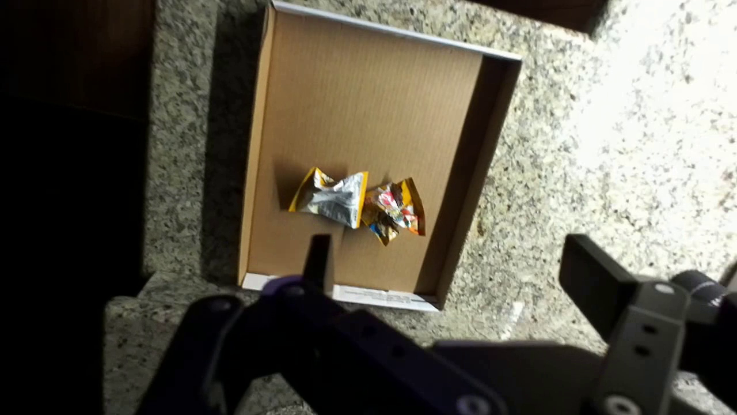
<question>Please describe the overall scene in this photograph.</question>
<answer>The photograph looks down on an open, shallow cardboard box resting on a speckled stone-like surface. Inside the box are crumpled, shiny wrappers in silver, gold and orange tones. Dark gripper parts extend across the lower portion of the view, and bright light reflects off the surface on the right.</answer>
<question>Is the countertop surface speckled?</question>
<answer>Yes, it is speckled.</answer>
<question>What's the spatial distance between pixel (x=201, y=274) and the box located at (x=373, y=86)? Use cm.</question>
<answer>39.3</answer>
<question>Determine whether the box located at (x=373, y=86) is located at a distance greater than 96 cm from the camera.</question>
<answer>no</answer>
